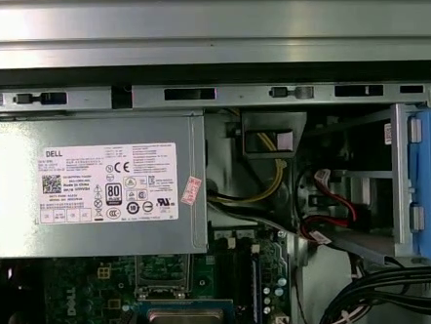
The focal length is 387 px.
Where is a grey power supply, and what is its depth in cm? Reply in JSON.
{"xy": [86, 185], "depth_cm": 21.3}
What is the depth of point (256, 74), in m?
0.202
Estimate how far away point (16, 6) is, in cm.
36.8
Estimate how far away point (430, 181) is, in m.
0.205
